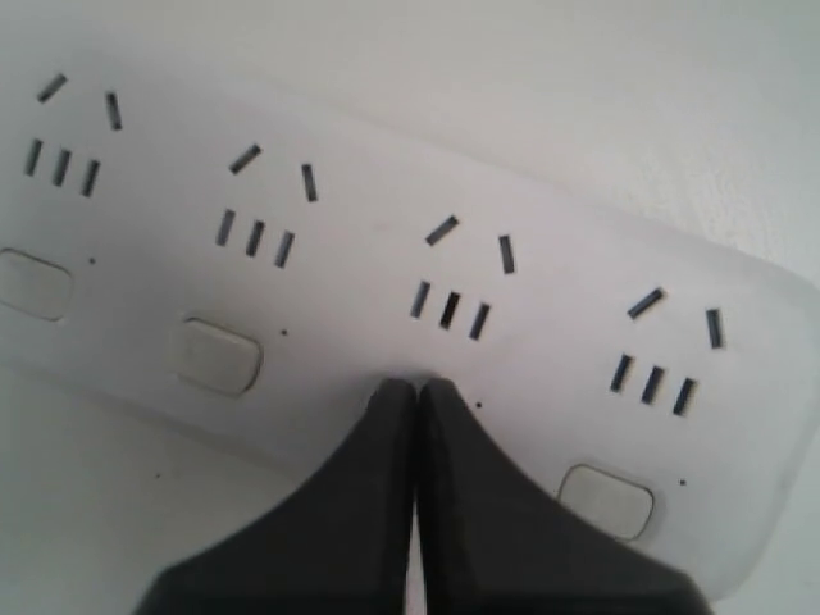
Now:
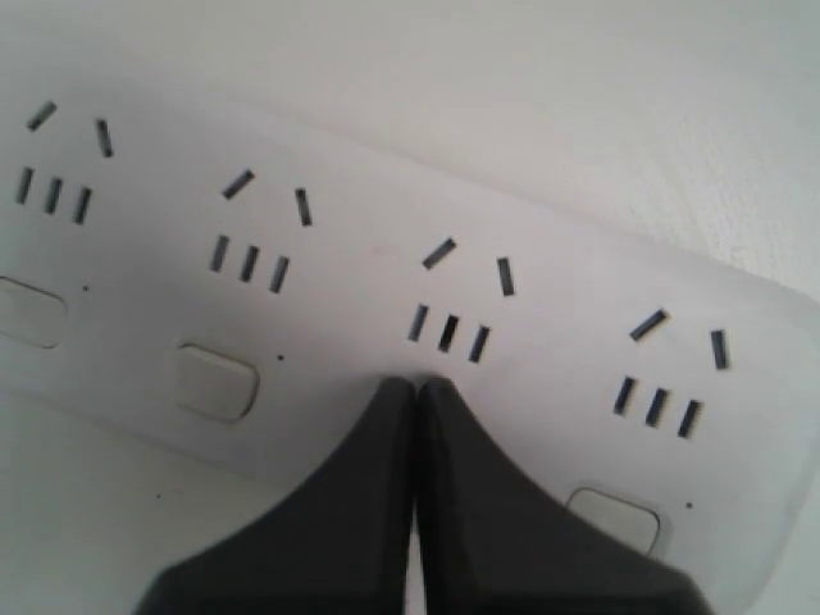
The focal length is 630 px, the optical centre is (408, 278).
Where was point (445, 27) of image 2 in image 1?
[450, 65]
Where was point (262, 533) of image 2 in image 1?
on the gripper
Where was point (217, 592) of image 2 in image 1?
on the gripper
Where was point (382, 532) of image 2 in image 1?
on the gripper
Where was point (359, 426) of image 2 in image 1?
on the gripper
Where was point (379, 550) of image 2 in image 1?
on the gripper
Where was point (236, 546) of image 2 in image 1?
on the gripper
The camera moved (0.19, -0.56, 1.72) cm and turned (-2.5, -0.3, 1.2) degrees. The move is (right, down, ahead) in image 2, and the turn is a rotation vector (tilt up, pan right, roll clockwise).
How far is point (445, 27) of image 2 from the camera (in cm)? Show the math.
In image 1: (450, 65)
Lens distortion: small
Without the rotation = (450, 65) rotated by (2.5, 0.3, -1.2) degrees = (449, 33)
Disparity in y = 33 - 27 = 6 px, too small to triangulate
Depth ≈ 12.3 cm
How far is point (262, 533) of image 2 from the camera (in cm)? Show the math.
In image 1: it moves with the camera, so can't triangulate
Depth ≈ 6.5 cm
